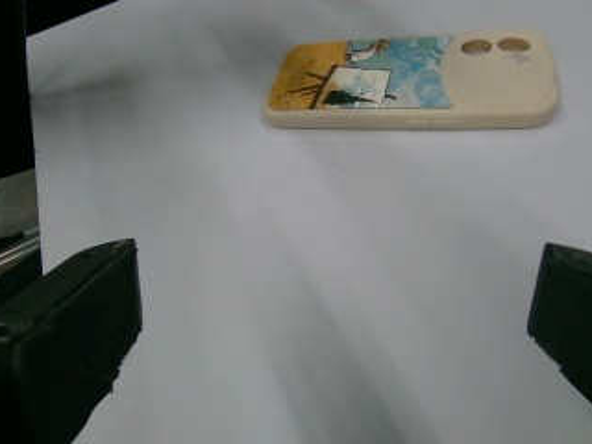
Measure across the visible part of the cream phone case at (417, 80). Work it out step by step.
True span ≈ 16.4 cm
Edge pixels: (274, 80), (554, 80)
Apparent span = 554 - 274 = 280 px
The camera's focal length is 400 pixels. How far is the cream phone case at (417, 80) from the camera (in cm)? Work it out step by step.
Distance from the camera = focal length × true span / apparent span = 400 × 16.4 / 280 = 23.4 cm
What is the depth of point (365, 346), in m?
0.17
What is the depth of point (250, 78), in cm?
30.0
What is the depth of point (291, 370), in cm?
16.7
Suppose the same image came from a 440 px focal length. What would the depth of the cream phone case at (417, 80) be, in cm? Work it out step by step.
Distance from the camera = focal length × true span / apparent span = 440 × 16.4 / 280 = 25.8 cm
